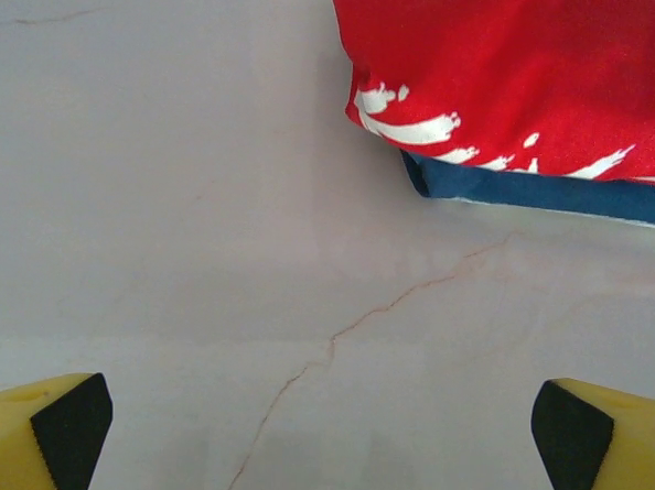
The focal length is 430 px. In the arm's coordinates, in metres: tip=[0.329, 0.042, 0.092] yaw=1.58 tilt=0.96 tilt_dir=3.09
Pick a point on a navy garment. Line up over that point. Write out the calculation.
Navy garment: at (630, 200)
Where the gripper would land: (303, 431)
Offset right in the image ≈ 0.149 m
Offset up in the image ≈ 0.100 m
Image right, in the arm's axes = (cos(yaw), sin(yaw)) = (cos(1.58), sin(1.58)) = (-0.009, 1.000)
Image up, in the arm's axes = (-sin(yaw), cos(yaw)) = (-1.000, -0.009)
Move = offset right × image right + offset up × image up = 0.149 × (-0.009, 1.000) + 0.100 × (-1.000, -0.009) = (-0.101, 0.148) m
Goal = tip + move = (0.329, 0.042) + (-0.101, 0.148) = (0.228, 0.190) m
Length of the move = √((-0.101)² + 0.148²) = 0.179 m
Lined up before moving (within 0.02 m)? 0.179 ≥ 0.02, so no
